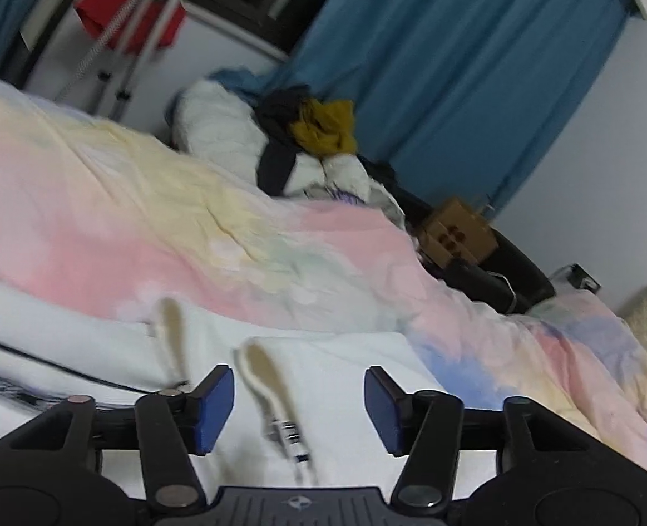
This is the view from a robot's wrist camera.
pixel of the cardboard box - [458, 232]
closer one (the point at [396, 242], the point at [420, 222]) - the point at [396, 242]
distance from the point at [88, 244] to the point at [611, 234] - 2.1 metres
